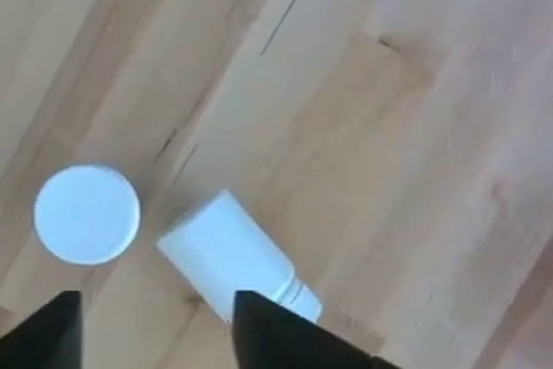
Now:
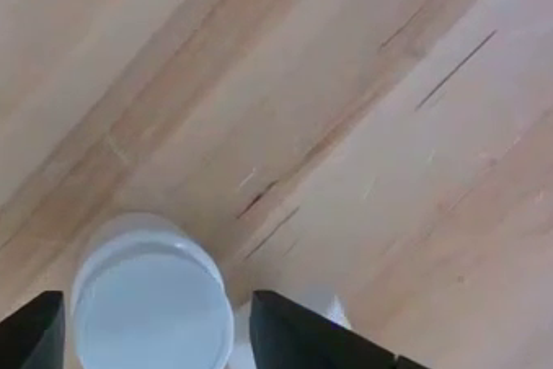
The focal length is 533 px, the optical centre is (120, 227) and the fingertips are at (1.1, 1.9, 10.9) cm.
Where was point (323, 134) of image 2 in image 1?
[201, 90]
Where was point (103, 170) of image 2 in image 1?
[55, 153]
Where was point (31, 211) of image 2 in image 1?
[12, 193]
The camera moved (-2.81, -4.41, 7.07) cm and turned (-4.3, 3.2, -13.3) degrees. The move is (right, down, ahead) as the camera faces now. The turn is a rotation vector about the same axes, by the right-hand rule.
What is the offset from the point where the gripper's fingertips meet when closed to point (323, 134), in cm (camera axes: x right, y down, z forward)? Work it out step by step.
Match in image 1: (201, 90)
Lens distortion: small
With the camera's turn undone = (201, 90) rotated by (4.3, -3.2, 13.3) degrees = (207, 68)
Disparity in x = 207 - 323 = -116 px
Pixels from centre = 207 - 120 = 87 px
Depth = (focal length * move right - pixels from centre * move ahead) / disparity = (533 * (-2.81) - 87 * 7.07) / (-116) = (-1497.73 - 615.09) / (-116) = -2112.82 / (-116) = 18.2 cm
Right of the camera = (x - centre x) * depth / focal length = (323 - 120) * 18.2 / 533 = 6.9 cm
Down from the camera = (y - centre y) * depth / focal length = (134 - 227) * 18.2 / 533 = -3.2 cm
From the fingertips = (right, down, depth) - fingertips = (6.9, -3.2, 18.2) - (1.1, 1.9, 10.9) = (5.8, -5.1, 7.3) cm
Is that point where the fingertips would close? no
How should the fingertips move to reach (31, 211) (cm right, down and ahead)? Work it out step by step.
Match in image 1: (12, 193)
Lens distortion: small
With the camera's turn undone = (12, 193) rotated by (4.3, -3.2, 13.3) degrees = (-5, 124)
Disparity in y = 124 - 211 = -87 px
Pixels from centre = 124 - 227 = -103 px
Depth = (focal length * move down - pixels from centre * move ahead) / disparity = (533 * (-4.41) - (-103) * 7.07) / (-87) = (-2350.53 - (-728.21)) / (-87) = -1622.32 / (-87) = 18.6 cm
Right of the camera = (x - centre x) * depth / focal length = (31 - 120) * 18.6 / 533 = -3.1 cm
Down from the camera = (y - centre y) * depth / focal length = (211 - 227) * 18.6 / 533 = -0.6 cm
From the fingertips = (right, down, depth) - fingertips = (-3.1, -0.6, 18.6) - (1.1, 1.9, 10.9) = (-4.2, -2.5, 7.7) cm
Is that point where the fingertips would close? no
